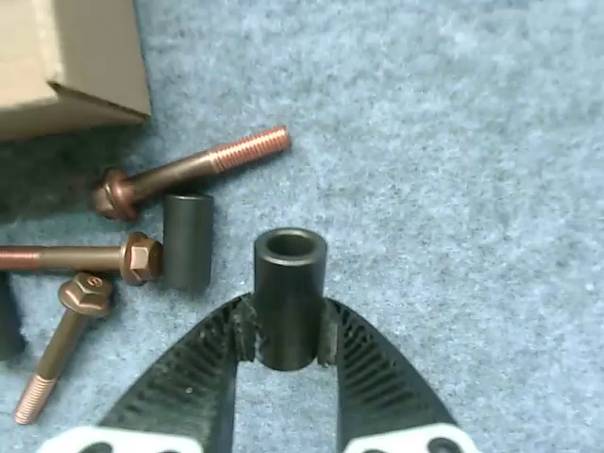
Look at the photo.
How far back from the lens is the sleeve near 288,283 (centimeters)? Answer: It's 10.6 centimeters away.
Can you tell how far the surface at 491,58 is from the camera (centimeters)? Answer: 14.9 centimeters from the camera.
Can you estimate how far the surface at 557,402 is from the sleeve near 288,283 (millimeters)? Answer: Roughly 129 millimeters in a straight line.
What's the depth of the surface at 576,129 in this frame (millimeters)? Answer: Looks like 151 millimeters.
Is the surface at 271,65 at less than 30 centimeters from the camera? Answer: Yes.
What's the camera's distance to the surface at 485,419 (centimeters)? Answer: Approximately 16.8 centimeters.
